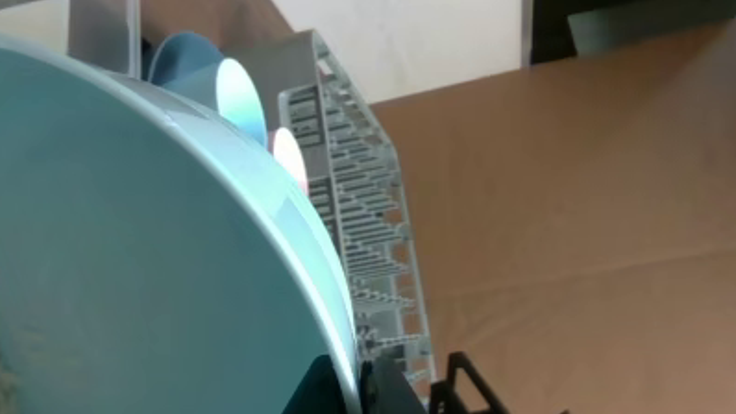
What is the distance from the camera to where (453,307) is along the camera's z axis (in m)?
1.15

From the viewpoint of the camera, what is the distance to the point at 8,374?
148 mm

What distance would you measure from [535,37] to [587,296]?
0.48 m

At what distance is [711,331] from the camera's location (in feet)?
3.42

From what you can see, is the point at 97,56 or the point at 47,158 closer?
the point at 47,158

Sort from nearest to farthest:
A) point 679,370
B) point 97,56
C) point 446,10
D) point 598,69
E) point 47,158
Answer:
point 47,158, point 97,56, point 446,10, point 679,370, point 598,69

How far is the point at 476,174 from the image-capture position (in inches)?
46.84

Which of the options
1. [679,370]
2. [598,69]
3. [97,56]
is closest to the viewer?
[97,56]

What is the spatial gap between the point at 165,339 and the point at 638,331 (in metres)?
1.08

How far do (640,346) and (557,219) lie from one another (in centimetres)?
25.9

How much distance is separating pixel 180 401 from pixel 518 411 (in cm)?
103.2

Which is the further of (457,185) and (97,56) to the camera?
(457,185)

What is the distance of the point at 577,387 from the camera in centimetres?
107.3

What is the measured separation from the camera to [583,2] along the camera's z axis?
1.08m

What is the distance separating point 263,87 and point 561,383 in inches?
30.81

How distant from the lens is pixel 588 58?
119.5 cm

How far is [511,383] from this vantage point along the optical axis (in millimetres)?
1094

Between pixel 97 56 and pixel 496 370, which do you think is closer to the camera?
pixel 97 56

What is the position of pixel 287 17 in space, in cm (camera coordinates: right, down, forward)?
(-12.0, -28.1, 87.4)

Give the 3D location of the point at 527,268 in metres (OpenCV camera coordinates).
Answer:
(0.296, 0.114, 1.133)

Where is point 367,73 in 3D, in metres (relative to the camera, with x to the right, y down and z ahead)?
(-0.002, -0.248, 1.098)

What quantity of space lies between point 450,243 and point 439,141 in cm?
20.8

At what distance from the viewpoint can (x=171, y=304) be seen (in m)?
0.14
